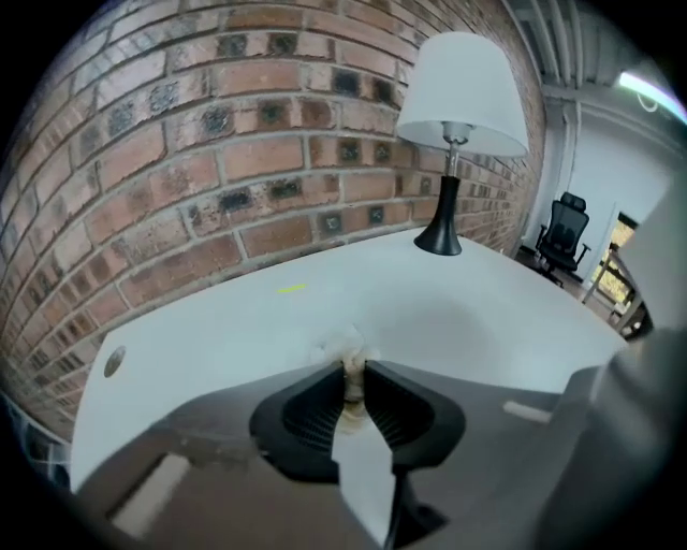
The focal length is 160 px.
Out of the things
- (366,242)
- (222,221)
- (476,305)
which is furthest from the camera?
(366,242)

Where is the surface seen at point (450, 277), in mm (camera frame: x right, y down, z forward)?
(146, -5, 214)

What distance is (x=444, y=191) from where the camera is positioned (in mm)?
239

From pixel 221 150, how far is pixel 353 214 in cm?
23.2

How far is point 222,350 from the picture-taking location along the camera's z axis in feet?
0.43

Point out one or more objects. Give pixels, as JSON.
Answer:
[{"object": "lamp", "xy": [462, 81]}, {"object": "tissue", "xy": [346, 347]}]

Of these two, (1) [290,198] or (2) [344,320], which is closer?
(2) [344,320]

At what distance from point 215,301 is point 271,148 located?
225 mm

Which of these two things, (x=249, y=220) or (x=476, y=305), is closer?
(x=476, y=305)

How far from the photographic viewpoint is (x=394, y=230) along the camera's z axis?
0.36 metres

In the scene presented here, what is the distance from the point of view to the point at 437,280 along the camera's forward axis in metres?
0.21

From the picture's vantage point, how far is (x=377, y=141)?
23.5 centimetres

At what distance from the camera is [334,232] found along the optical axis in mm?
292

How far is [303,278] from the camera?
0.735 feet

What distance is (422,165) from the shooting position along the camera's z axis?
0.31m

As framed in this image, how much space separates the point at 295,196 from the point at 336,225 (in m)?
0.09

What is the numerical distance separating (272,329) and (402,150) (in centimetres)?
37.7

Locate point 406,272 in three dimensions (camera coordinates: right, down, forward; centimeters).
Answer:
(8.2, -1.2, 22.7)
